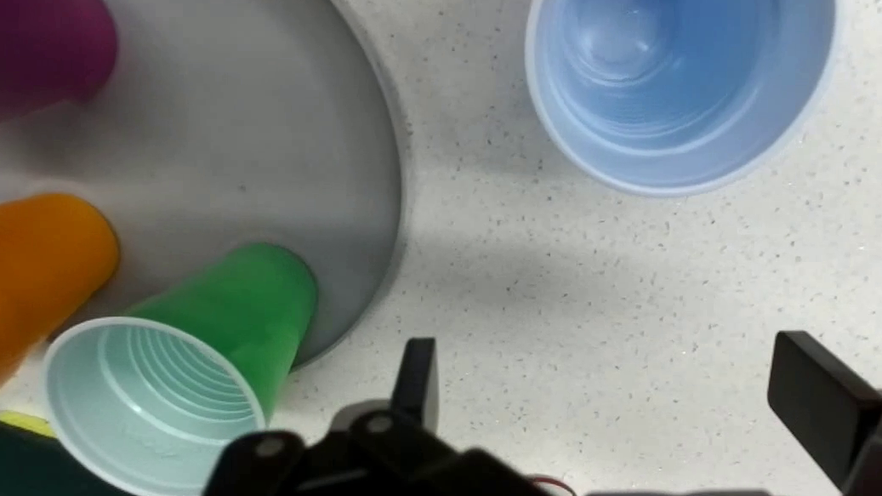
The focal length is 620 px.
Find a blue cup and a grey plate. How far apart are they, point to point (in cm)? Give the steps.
Blue cup: at (676, 73), depth: about 28.8 cm
Grey plate: at (230, 150), depth: about 32.3 cm
Difference across the image: about 22.2 cm
Depth difference = 32.3 - 28.8 = 3.5 cm
Straight-line distance = sqrt(difference across the image^2 + depth difference^2) = sqrt(22.2^2 + 3.5^2) = 22.5 cm
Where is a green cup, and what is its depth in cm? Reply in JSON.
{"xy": [166, 373], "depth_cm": 29.4}
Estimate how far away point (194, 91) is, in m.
0.311
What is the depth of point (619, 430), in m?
0.385
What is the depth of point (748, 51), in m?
0.246
